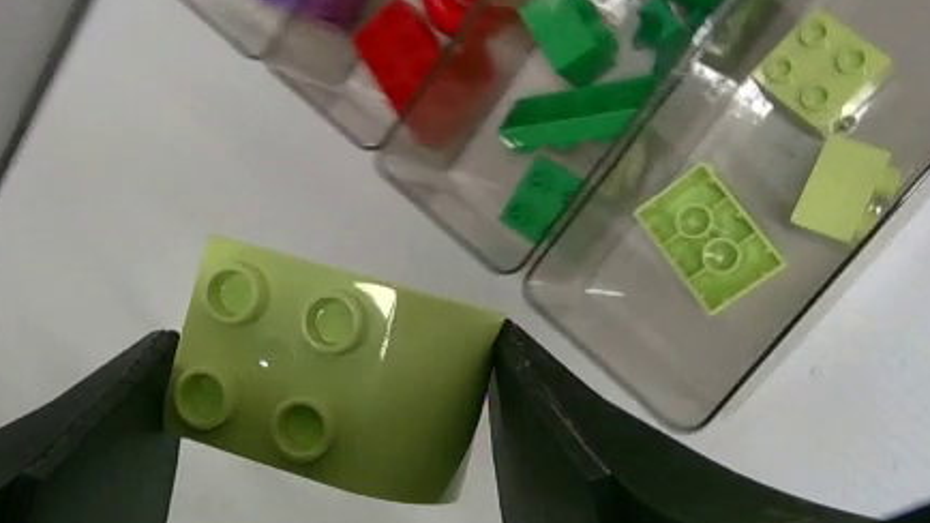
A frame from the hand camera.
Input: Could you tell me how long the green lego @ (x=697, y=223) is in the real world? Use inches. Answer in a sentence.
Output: Measured along its longest side, the green lego @ (x=697, y=223) is about 1.8 inches.
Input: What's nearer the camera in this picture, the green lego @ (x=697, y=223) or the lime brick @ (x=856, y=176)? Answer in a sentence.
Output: From the camera's viewpoint, the closer of the green lego @ (x=697, y=223) and the lime brick @ (x=856, y=176) is the lime brick.
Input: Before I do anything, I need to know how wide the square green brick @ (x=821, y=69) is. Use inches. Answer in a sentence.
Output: The real width of the square green brick @ (x=821, y=69) is roughly 1.4 inches.
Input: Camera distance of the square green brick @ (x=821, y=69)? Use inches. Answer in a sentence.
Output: The square green brick @ (x=821, y=69) is at a depth of 11.4 inches.
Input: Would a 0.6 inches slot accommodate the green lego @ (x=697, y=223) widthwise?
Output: no
